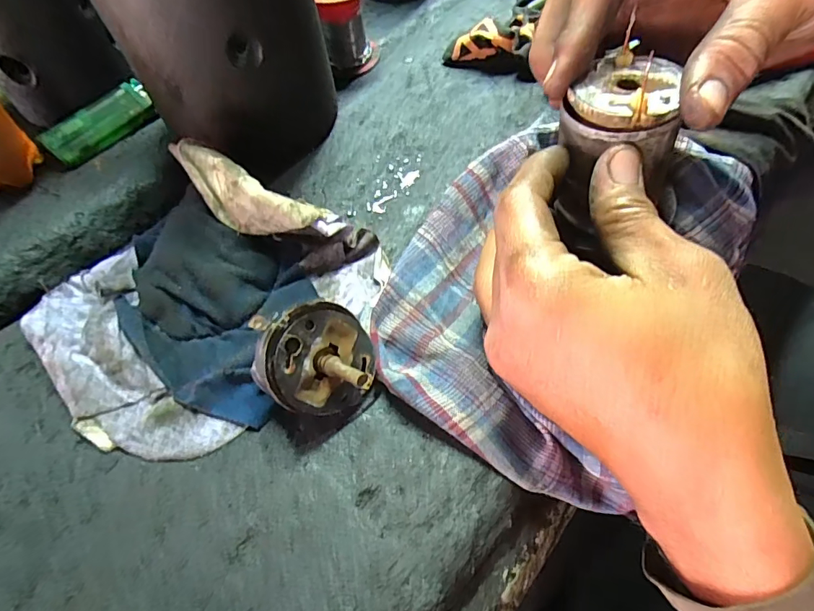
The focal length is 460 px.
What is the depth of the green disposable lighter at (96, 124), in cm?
30.4
